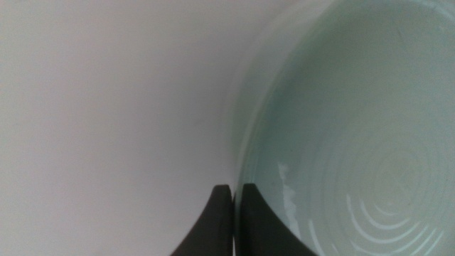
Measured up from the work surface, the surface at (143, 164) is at 0.0 centimeters.
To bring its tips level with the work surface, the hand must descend 10.2 centimeters.
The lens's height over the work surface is 21.9 centimeters.
